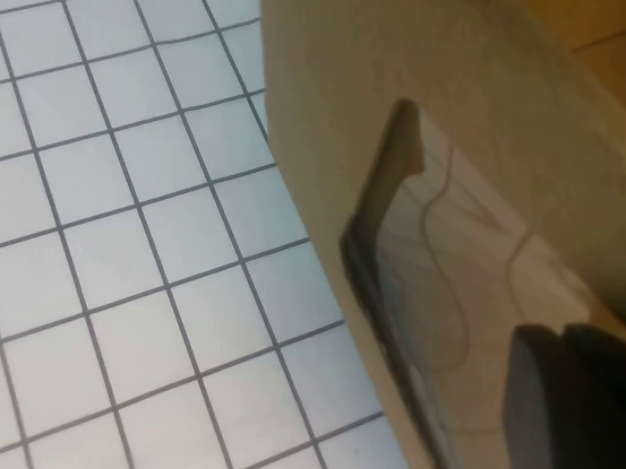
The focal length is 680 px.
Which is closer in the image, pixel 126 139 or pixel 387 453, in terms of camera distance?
pixel 387 453

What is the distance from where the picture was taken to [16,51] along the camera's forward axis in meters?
0.396

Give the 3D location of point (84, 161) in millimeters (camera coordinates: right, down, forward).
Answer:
(-124, -40, 370)

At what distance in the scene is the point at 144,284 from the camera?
344mm

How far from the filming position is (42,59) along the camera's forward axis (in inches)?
15.60

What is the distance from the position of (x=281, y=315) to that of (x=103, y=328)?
0.285 feet

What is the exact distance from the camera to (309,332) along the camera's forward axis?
1.129ft

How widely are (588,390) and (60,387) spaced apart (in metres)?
0.279

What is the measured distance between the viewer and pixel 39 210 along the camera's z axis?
13.93 inches

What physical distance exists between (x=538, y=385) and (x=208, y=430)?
244 millimetres

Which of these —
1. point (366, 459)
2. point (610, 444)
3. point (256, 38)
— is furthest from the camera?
point (256, 38)

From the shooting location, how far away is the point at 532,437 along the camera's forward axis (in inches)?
3.98

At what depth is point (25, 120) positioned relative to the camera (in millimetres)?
377

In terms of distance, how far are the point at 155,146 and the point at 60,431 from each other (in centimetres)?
15.8

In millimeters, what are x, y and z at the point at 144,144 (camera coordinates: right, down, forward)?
(-94, -51, 380)

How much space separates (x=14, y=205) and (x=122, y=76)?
9.9 cm

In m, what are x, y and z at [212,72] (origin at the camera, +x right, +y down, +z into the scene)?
(-0.060, -0.097, 0.408)

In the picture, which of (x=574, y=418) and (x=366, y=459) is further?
(x=366, y=459)

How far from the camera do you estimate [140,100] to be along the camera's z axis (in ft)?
1.287

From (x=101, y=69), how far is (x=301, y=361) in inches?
8.15

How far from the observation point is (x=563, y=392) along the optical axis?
0.088 meters

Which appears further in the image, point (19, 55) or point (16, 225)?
point (19, 55)

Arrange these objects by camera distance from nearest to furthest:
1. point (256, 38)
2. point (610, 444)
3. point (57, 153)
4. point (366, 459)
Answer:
point (610, 444) → point (366, 459) → point (57, 153) → point (256, 38)
